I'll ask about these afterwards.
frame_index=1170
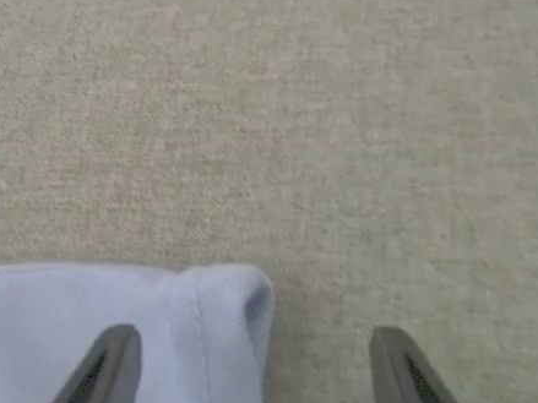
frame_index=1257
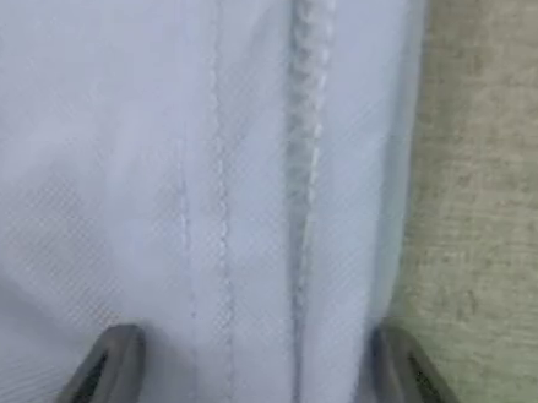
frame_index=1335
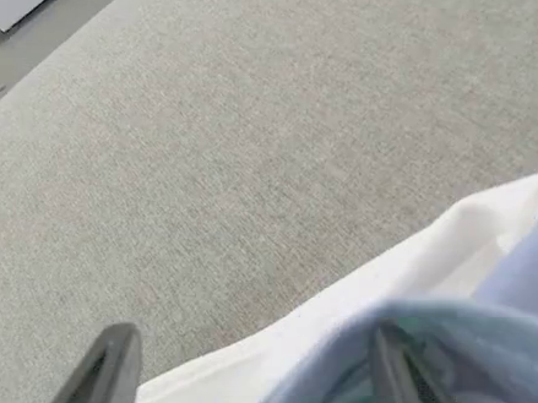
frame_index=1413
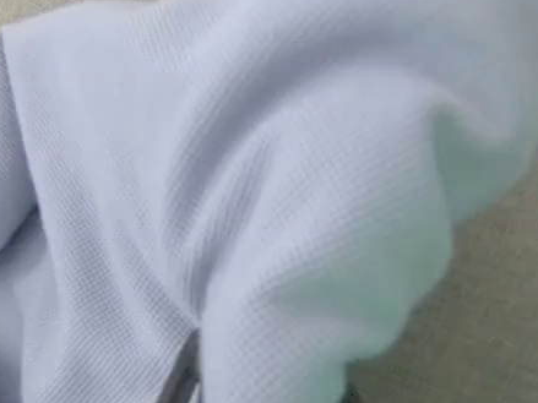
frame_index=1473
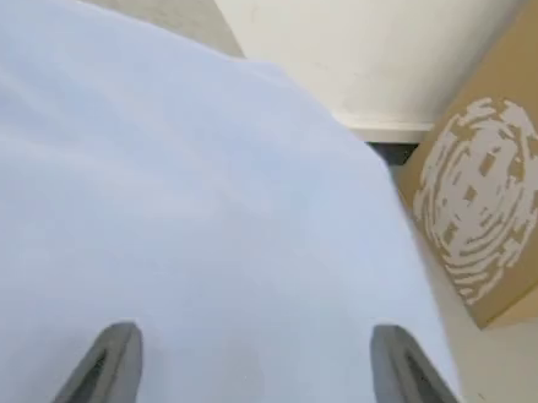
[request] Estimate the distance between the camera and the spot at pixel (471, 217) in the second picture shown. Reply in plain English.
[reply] The z-distance from the camera to the spot at pixel (471, 217) in the second picture shown is 9.7cm.
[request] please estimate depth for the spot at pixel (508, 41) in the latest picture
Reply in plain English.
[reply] In camera coordinates, the spot at pixel (508, 41) in the latest picture has a depth of 68.8cm.
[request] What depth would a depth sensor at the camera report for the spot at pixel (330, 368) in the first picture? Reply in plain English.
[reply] Along the camera's viewing axis, the spot at pixel (330, 368) in the first picture is 12.4cm out.
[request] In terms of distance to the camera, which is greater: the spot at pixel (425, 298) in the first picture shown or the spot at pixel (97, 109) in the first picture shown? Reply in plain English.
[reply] Of the spot at pixel (425, 298) in the first picture shown and the spot at pixel (97, 109) in the first picture shown, the more remote from the camera is the spot at pixel (97, 109) in the first picture shown.
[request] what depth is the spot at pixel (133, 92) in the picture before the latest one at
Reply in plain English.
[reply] Looking through the camera, the spot at pixel (133, 92) in the picture before the latest one is about 11.4cm away.
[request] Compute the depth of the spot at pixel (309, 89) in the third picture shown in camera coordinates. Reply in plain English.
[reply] In camera coordinates, the spot at pixel (309, 89) in the third picture shown has a depth of 27.7cm.
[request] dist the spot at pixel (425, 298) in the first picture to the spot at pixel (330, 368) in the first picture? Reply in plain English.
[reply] The spot at pixel (330, 368) in the first picture lies at a distance from the spot at pixel (425, 298) in the first picture of about 2.5cm.
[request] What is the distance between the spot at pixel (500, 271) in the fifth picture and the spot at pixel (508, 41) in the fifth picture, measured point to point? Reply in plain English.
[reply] The vector from the spot at pixel (500, 271) in the fifth picture to the spot at pixel (508, 41) in the fifth picture has a length of 25.6cm.
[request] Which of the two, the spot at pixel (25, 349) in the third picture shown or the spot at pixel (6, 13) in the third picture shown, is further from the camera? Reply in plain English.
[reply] Of the spot at pixel (25, 349) in the third picture shown and the spot at pixel (6, 13) in the third picture shown, the camera is farther from the spot at pixel (6, 13) in the third picture shown.
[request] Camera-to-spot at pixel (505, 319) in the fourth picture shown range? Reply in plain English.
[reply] The camera sees the spot at pixel (505, 319) in the fourth picture shown at a depth of 14.4cm.
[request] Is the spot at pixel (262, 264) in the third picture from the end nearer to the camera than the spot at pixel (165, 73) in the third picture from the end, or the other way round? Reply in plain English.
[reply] Of the spot at pixel (165, 73) in the third picture from the end and the spot at pixel (262, 264) in the third picture from the end, the shallower in depth is the spot at pixel (262, 264) in the third picture from the end.
